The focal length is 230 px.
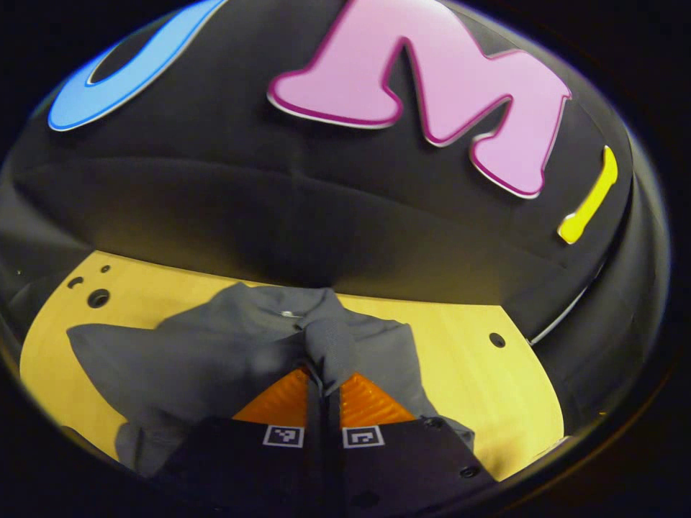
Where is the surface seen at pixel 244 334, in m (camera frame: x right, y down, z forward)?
(-0.148, 0.128, 0.301)

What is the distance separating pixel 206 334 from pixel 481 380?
1.549 ft

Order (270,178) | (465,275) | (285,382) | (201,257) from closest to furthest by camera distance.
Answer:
(285,382) → (270,178) → (201,257) → (465,275)

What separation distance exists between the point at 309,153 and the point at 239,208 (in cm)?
11.2

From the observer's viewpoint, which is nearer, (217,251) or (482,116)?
(482,116)

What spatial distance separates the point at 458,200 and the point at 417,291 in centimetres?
22.4

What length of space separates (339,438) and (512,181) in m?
0.33

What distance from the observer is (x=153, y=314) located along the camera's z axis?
276mm

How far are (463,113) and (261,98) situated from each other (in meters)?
0.19

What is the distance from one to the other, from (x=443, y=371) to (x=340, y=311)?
0.22m

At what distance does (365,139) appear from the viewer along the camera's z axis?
0.19 m

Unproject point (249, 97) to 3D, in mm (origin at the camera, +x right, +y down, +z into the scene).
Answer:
(-81, -167, 145)

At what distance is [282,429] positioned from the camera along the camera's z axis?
0.06 meters

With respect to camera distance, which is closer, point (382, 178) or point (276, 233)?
point (382, 178)

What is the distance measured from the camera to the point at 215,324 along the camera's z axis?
0.977ft

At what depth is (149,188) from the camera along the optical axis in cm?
19.8

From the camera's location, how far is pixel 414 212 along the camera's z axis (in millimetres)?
264

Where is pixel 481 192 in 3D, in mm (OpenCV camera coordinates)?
(171, -94, 240)

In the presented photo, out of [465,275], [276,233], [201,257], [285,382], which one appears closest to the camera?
[285,382]

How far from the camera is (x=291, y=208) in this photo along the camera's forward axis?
0.825 ft

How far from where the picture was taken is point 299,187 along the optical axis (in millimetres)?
230

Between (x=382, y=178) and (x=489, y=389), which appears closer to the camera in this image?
(x=382, y=178)

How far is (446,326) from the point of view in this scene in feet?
1.43
